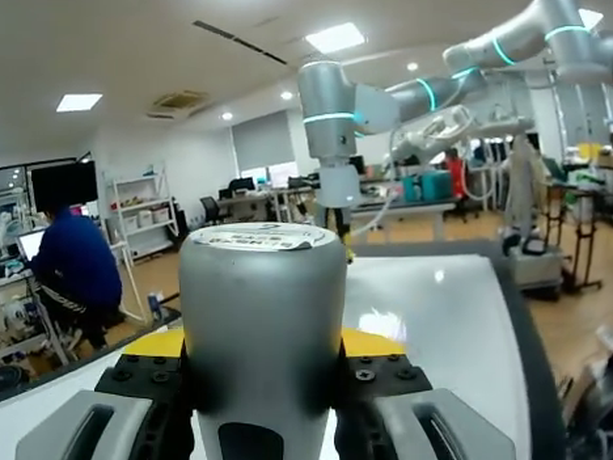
Q1. what is distance of point (66, 159) to the camera
A1. 3.93m

Q2. Point (182, 190) is how far from the camera?
A2. 5.14m

Q3. Between point (190, 140) and point (182, 190), how far is it?
A3. 1.11m

Q4. Is it the case that point (157, 126) lies farther from the camera than point (130, 326)? (yes/no)
A4. yes

Q5. distance from camera to point (190, 140)?
A5. 5.27m

Q6. In this picture, how far from the camera is point (104, 168)?
A6. 3.82m

Q7. What depth does the camera see point (322, 413) at?
A7. 0.08m

Q8. If I drew a straight line from point (157, 126) to point (130, 326), how long would it be?
A8. 4.21m

